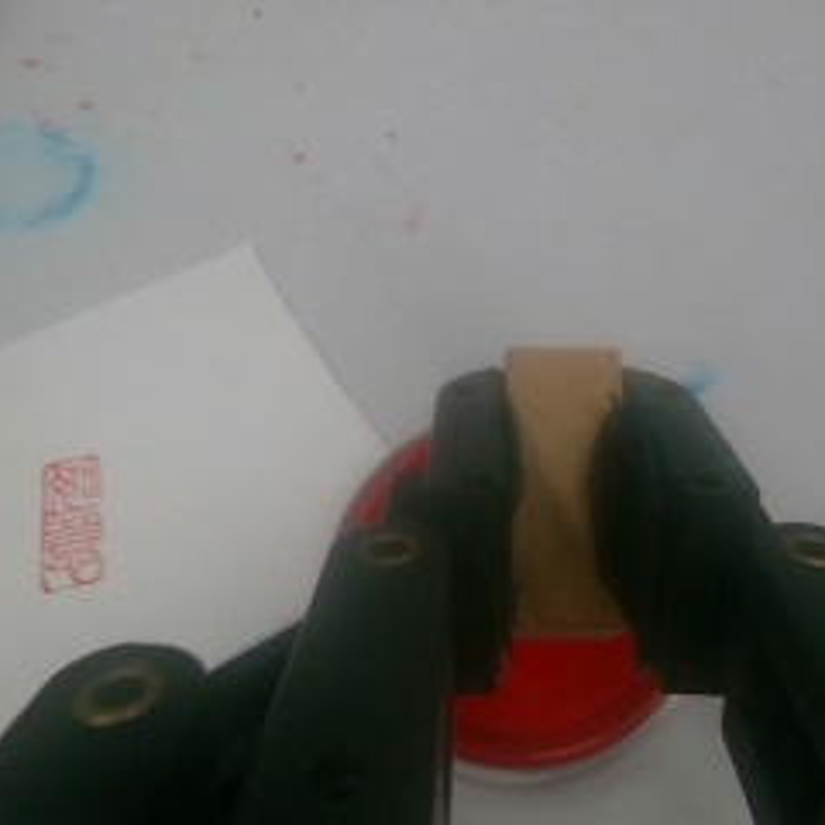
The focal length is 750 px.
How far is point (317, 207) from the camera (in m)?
0.222
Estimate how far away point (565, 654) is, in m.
0.151
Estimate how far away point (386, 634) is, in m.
0.062
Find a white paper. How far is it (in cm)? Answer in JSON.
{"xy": [177, 386], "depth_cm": 18.9}
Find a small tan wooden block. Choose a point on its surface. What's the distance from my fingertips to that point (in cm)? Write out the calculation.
Where the fingertips would meet: pixel (555, 469), depth ≈ 11.2 cm
Small tan wooden block: pixel (562, 379), depth ≈ 10.3 cm
Ahead = object depth - fingertip depth = 10.3 - 11.2 = -0.9 cm
Right of the fingertips ≈ 0.0 cm
Down from the fingertips ≈ -1.3 cm
Distance = √(ahead² + right² + down²) = √((-0.9)² + 0.0² + (-1.3)²) = 1.6 cm
